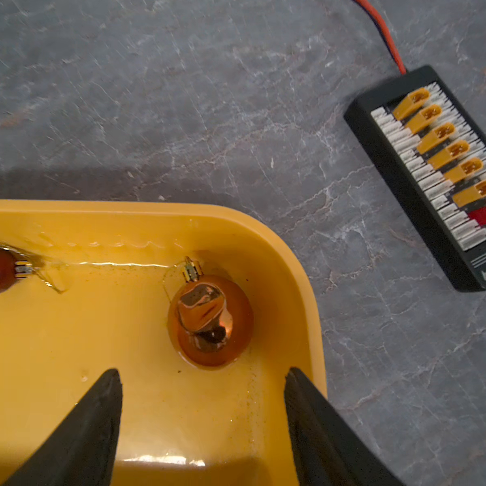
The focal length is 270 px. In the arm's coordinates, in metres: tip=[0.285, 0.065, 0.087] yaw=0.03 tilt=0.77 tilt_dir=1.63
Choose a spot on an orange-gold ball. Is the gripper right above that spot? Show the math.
Orange-gold ball: at (209, 322)
Going straight down, the gripper lands at: (217, 366)
Gap right in the picture ≈ -0.004 m
Gap up in the picture ≈ 0.022 m
Picture right, in the arm's axes = (cos(yaw), sin(yaw)) = (cos(0.03), sin(0.03)) = (1.000, 0.030)
Picture up, in the arm's axes = (-sin(yaw), cos(yaw)) = (-0.030, 1.000)
Move = gap right × picture right + gap up × picture up = -0.004 × (1.000, 0.030) + 0.022 × (-0.030, 1.000) = (-0.005, 0.022) m
Target = tip + move = (0.285, 0.065) + (-0.005, 0.022) = (0.280, 0.087) m
Distance to move = √((-0.005)² + 0.022²) = 0.023 m
Lined up (within 0.02 m)? 0.023 ≥ 0.02, so no
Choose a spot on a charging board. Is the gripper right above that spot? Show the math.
Charging board: at (453, 176)
Going straight down, the gripper lands at: (217, 366)
Gap right in the picture ≈ 0.155 m
Gap up in the picture ≈ 0.110 m
Picture right, in the arm's axes = (cos(yaw), sin(yaw)) = (cos(0.03), sin(0.03)) = (1.000, 0.030)
Picture up, in the arm's axes = (-sin(yaw), cos(yaw)) = (-0.030, 1.000)
Move = gap right × picture right + gap up × picture up = 0.155 × (1.000, 0.030) + 0.110 × (-0.030, 1.000) = (0.152, 0.115) m
Target = tip + move = (0.285, 0.065) + (0.152, 0.115) = (0.437, 0.180) m
Distance to move = √(0.152² + 0.115²) = 0.191 m
Lined up (within 0.02 m)? 0.191 ≥ 0.02, so no
